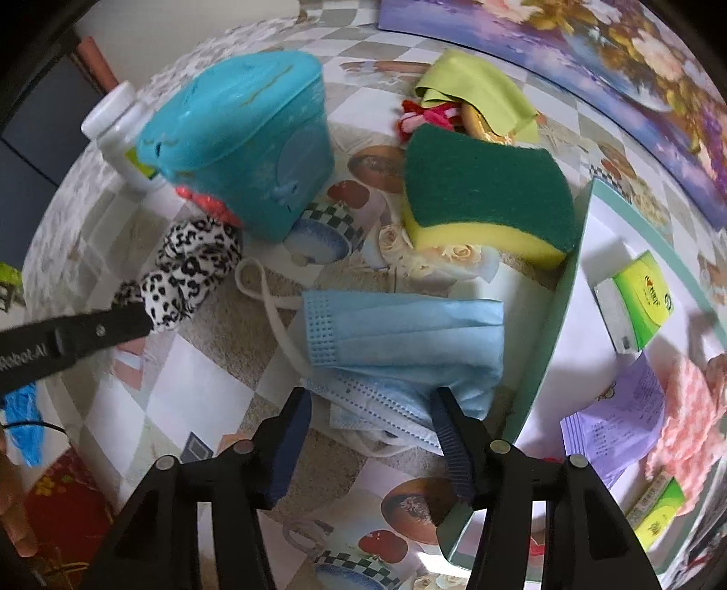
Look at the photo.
Let me know how far beyond the point at (236,141) the point at (157,309) sits along the viewing direction.
Approximately 4.6 cm.
Let me know how far beyond the point at (455,233) the point at (351,214) sits along the viewing direction.
Approximately 2.6 cm.
Camera distance of the point at (509,265)?
Roughly 14.2 cm from the viewpoint.
camera to the point at (468,288) distance pls
14.1 cm from the camera.
For this image, determine the depth of the point at (251,309).
Roughly 14.5 cm.
Tell me how far it is between the point at (509,265) and the point at (251,309).
My estimate is 14.7 cm.
